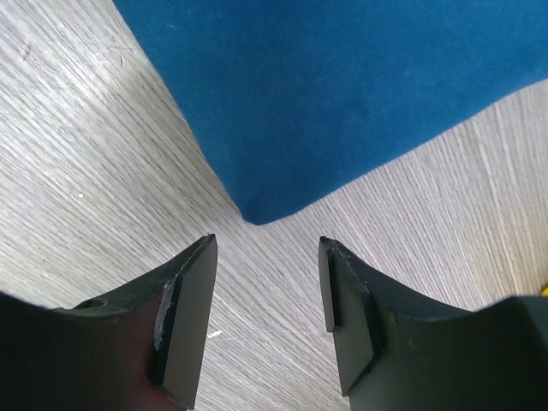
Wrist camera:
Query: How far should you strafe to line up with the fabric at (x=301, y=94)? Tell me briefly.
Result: Measured left/right from the fingertips, the fabric sits 1.3cm right.
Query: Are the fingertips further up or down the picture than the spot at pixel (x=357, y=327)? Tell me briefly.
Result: In the picture, the fingertips appear further up.
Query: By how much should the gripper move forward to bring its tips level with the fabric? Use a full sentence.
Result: The approach-axis offset between the TCP and the fabric is 4.0cm.
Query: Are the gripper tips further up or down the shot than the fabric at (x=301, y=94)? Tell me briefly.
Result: The gripper tips are further down in the shot.
